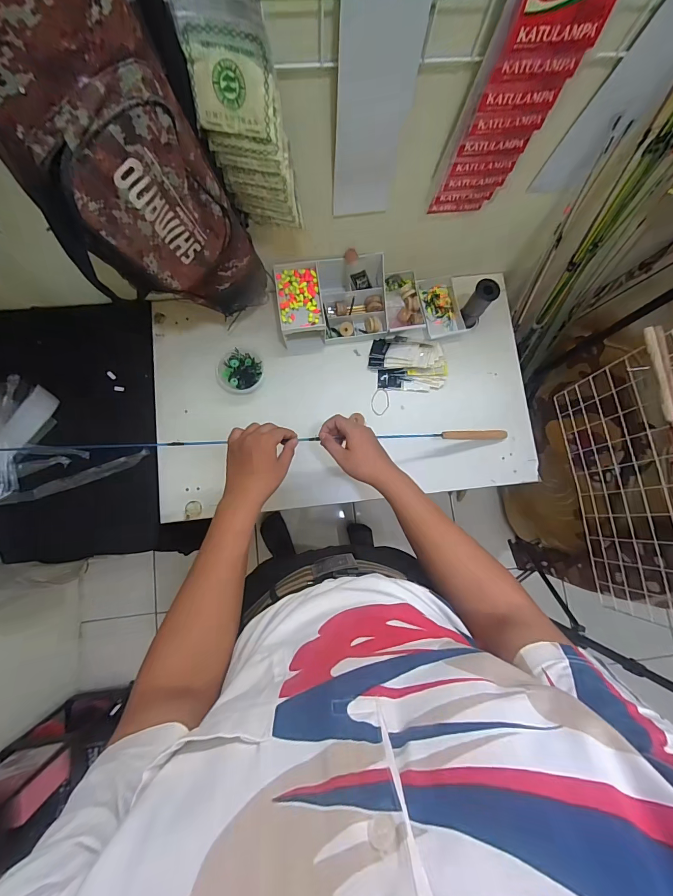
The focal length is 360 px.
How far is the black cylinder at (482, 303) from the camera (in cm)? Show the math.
Edges: (498, 283), (464, 325)
Real span ≈ 11.5 cm
Span in pixels = √((498 − 464)² + (325 − 283)²) = 54 px
Distance from the camera = focal length × real span ÷ span in pixels = 360 × 11.5 ÷ 54 = 76.7 cm
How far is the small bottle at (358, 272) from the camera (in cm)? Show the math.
Edges: (350, 248), (361, 290)
Real span ≈ 9.2 cm
Span in pixels = √((361 − 350)² + (290 − 248)²) = 43 px
Distance from the camera = focal length × real span ÷ span in pixels = 360 × 9.2 ÷ 43 = 77.0 cm
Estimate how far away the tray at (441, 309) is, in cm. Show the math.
Edges: (432, 279), (448, 336)
Real span ≈ 13.6 cm
Span in pixels = √((448 − 432)² + (336 − 279)²) = 59 px
Distance from the camera = focal length × real span ÷ span in pixels = 360 × 13.6 ÷ 59 = 83.0 cm
